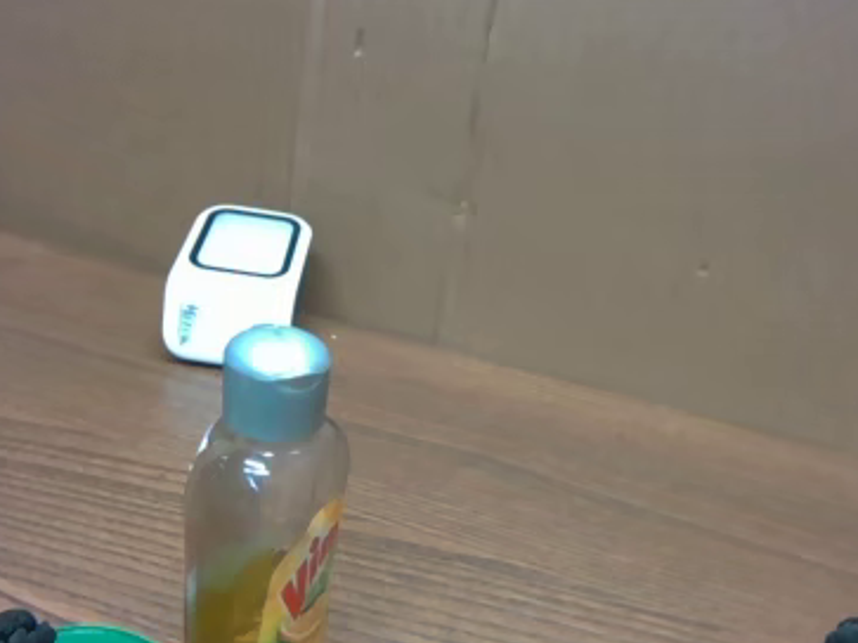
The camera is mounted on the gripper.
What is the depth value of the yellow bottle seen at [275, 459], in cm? ~22.3 centimeters.
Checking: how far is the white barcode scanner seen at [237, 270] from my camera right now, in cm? ~55.2 centimeters.
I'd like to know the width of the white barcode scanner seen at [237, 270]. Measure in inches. ~3.5 inches.
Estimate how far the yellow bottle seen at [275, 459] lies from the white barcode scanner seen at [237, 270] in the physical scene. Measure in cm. ~35.9 centimeters.
